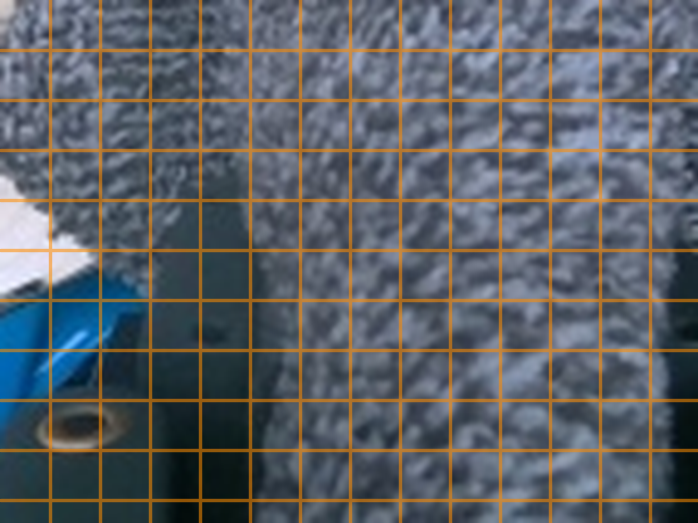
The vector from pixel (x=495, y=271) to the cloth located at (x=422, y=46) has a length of 1.7 cm.
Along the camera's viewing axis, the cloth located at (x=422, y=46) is 7.2 cm out.
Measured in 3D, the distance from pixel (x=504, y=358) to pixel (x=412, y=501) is 1.0 cm.
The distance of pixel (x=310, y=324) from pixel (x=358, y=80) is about 1.8 cm.
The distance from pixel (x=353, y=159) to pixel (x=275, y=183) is 0.9 cm.
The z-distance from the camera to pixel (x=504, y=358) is 6.4 cm.
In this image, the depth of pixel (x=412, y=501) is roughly 6.3 cm.
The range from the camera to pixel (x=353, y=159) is 7.3 cm.
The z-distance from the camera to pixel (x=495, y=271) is 6.6 cm.
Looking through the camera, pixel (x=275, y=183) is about 8.0 cm away.
